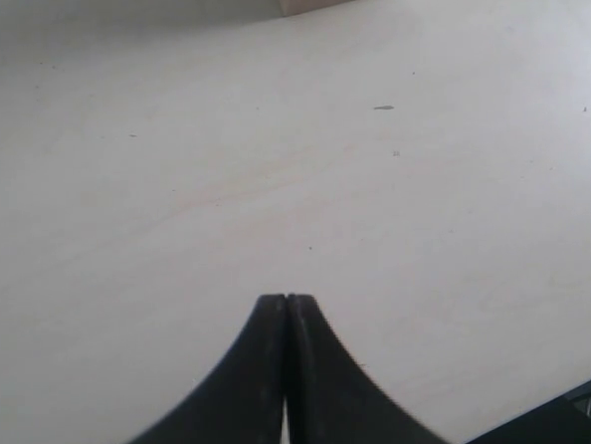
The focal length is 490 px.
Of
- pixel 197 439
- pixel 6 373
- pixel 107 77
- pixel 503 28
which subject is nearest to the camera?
pixel 197 439

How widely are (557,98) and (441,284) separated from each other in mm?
161

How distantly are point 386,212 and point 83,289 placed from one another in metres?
0.191

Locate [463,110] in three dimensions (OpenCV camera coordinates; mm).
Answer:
(115, -77, 338)

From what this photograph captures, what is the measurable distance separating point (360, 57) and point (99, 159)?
0.182 meters

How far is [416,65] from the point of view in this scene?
336 mm

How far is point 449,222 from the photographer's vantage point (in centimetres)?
32.7

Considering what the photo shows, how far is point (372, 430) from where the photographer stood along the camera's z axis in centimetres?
6.7

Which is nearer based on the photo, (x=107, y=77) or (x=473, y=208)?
(x=107, y=77)

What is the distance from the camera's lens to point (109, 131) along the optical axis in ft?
0.974

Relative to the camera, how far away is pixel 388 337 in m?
0.312

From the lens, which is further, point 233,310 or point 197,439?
point 233,310

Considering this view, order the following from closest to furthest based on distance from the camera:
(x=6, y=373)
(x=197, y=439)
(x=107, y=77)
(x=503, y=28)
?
(x=197, y=439), (x=6, y=373), (x=107, y=77), (x=503, y=28)

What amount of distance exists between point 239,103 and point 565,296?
0.823 feet

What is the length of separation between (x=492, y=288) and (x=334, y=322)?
0.107 m

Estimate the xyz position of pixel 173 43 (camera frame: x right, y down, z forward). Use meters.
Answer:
(-0.078, -0.115, 0.309)

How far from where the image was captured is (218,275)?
0.980 feet

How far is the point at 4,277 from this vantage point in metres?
0.279

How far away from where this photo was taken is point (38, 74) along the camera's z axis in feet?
0.963

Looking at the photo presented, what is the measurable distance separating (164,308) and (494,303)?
210mm

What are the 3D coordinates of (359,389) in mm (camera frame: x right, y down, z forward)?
(10, 26, 78)

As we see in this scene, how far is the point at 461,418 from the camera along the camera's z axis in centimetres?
31.4

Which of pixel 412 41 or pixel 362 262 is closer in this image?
pixel 362 262
